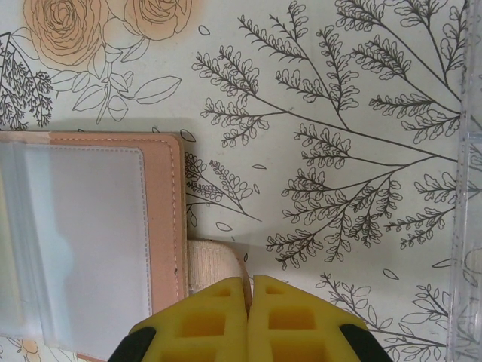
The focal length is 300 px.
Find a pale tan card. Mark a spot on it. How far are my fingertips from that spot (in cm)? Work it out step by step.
Where the fingertips would meet: pixel (246, 292), depth ≈ 9.3 cm
Pale tan card: pixel (212, 267), depth ≈ 11.5 cm
Forward = object depth - fingertip depth = 11.5 - 9.3 = 2.2 cm
Right of the fingertips ≈ -1.3 cm
Down from the fingertips ≈ -0.2 cm
Total distance = √(forward² + right² + down²) = √(2.2² + (-1.3)² + (-0.2)²) = 2.6 cm
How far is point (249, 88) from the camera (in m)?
0.101
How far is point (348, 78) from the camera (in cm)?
9.2
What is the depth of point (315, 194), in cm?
10.2
